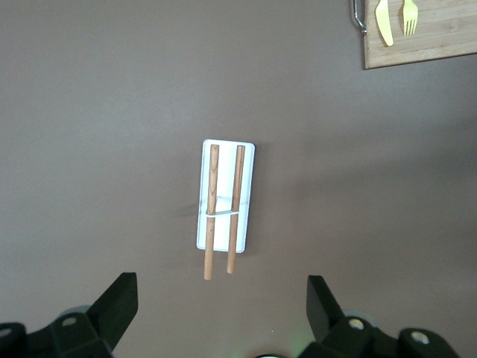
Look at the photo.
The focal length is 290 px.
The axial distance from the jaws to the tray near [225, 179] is 41.9 cm.
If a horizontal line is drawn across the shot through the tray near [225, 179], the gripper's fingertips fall below it.
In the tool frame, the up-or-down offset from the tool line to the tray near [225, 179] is 3.1 cm up.
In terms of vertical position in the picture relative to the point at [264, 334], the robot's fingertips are further up.
